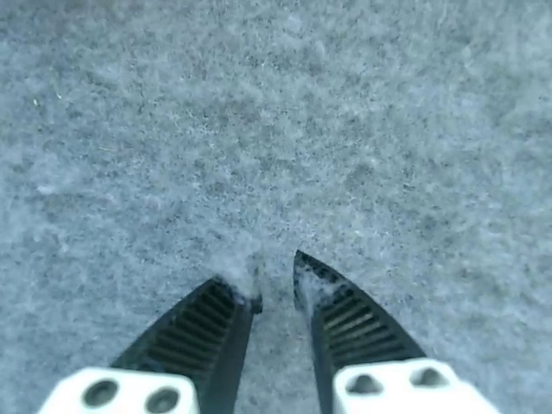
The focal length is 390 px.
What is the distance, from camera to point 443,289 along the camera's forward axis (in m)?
0.13

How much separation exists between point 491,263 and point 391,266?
0.109 ft

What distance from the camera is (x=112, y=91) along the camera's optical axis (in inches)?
5.36

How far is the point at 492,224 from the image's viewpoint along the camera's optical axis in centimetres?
13.1

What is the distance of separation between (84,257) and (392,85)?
0.12 metres

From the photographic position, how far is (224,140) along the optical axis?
0.14m

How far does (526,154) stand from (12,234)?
7.00 inches

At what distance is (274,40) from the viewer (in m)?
0.14

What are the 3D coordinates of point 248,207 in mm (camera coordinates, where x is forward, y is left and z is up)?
(134, 9, 0)

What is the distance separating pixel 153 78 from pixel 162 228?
5.3 cm

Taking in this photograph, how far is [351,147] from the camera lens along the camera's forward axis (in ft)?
0.44

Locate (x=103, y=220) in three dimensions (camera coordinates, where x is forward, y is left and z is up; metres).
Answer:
(0.134, 0.059, -0.005)

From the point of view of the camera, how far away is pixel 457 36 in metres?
0.14

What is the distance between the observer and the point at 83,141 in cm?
13.6

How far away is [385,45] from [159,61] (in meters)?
0.08

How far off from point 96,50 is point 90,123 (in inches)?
1.02

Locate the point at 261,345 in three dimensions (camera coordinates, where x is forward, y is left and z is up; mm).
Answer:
(131, 5, -47)

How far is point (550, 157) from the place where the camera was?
5.20 inches
